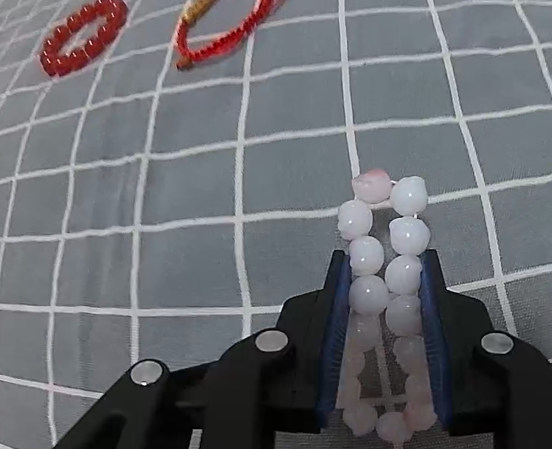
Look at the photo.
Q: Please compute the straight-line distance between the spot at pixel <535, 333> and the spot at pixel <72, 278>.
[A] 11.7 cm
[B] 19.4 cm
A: B
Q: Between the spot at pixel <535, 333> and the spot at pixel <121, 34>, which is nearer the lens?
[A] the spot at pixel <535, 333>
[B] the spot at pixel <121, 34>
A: A
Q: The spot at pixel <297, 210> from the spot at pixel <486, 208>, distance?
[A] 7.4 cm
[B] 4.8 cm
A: A
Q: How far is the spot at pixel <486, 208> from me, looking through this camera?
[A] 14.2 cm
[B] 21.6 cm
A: A
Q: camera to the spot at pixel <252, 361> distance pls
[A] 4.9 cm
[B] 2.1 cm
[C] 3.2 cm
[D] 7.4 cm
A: D
